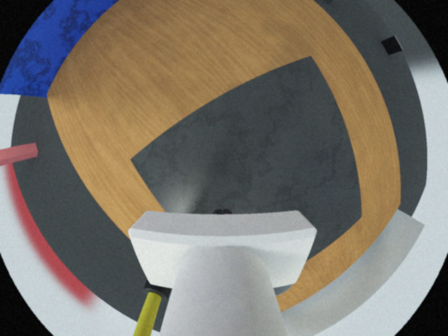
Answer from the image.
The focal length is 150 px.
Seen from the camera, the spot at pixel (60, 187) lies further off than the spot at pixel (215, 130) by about 83.1 centimeters.
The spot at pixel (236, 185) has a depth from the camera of 26.7 centimeters.
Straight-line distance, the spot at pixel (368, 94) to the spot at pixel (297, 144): 29.4 centimeters.
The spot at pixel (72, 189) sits 108.5 centimeters from the camera.
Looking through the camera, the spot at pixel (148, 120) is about 23.8 centimeters away.
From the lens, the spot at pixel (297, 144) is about 25.4 centimeters away.
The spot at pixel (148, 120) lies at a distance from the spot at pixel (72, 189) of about 188.2 centimeters.
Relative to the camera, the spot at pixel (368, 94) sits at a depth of 22.9 centimeters.
